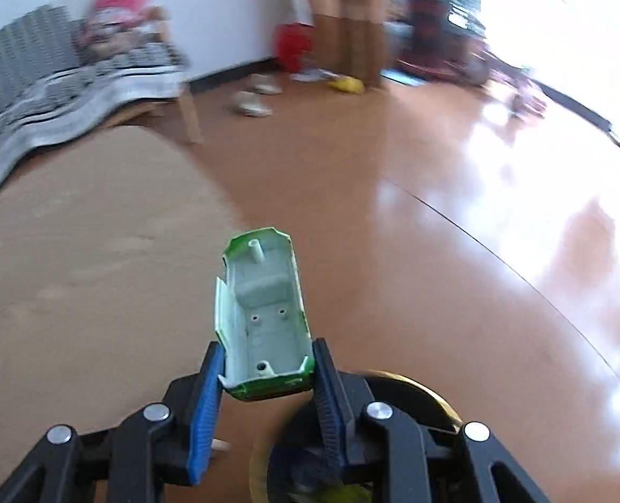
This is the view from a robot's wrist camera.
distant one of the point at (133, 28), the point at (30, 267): point at (133, 28)
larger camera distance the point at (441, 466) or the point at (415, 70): point at (415, 70)
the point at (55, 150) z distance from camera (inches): 34
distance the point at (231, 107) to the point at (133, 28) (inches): 28
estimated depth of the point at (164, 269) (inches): 10
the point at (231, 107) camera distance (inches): 64
